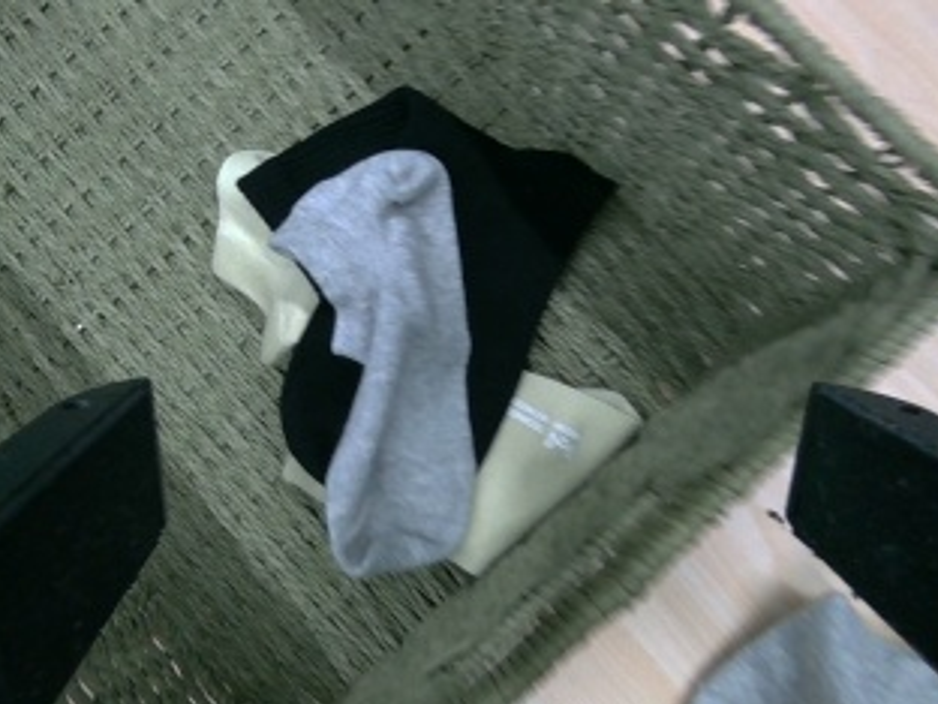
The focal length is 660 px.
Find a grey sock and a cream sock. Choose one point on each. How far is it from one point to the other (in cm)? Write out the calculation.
Grey sock: pixel (395, 347), depth ≈ 20.4 cm
Cream sock: pixel (539, 464), depth ≈ 23.7 cm
Difference across the image ≈ 6.6 cm
Depth difference = 23.7 − 20.4 = 3.3 cm
Total distance = √(difference across the image² + depth difference²) = √(6.6² + 3.3²) = 7.4 cm
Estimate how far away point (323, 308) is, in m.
0.224
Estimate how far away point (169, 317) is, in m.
0.275
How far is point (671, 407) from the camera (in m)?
0.243
